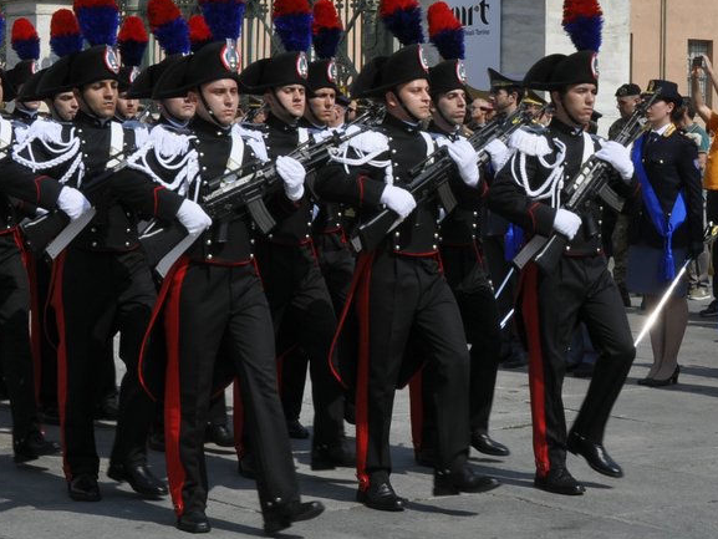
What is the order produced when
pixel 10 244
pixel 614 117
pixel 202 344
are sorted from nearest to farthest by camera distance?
pixel 202 344 < pixel 10 244 < pixel 614 117

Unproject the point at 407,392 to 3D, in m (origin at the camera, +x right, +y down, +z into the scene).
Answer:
(0.29, 0.72, 11.92)

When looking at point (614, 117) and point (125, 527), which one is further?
point (614, 117)

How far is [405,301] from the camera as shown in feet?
28.2

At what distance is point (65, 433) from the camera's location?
879 centimetres

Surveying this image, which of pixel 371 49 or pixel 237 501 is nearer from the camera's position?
pixel 237 501

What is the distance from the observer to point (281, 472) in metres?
8.00

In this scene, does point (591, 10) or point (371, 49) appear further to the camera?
point (371, 49)

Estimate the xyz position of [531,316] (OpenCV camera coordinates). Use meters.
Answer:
(0.77, 0.21, 9.01)

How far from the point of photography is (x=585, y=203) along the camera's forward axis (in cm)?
904

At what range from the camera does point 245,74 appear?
9.18m

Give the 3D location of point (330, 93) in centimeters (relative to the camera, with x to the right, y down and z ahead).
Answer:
(-13, -82, 941)

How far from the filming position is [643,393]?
12264mm

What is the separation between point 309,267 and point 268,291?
0.22 meters

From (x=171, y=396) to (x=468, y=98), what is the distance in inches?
162

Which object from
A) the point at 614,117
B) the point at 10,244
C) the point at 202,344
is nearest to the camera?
the point at 202,344

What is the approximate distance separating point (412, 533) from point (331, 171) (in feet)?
5.12

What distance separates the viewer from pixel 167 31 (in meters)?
9.82

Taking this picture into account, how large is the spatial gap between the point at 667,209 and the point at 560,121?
12.6 ft

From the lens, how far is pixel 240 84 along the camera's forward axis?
9078 mm

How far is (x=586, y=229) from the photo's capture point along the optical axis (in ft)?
29.6

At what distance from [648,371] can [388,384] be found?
495 centimetres

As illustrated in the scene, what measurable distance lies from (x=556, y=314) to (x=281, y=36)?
1.93 metres
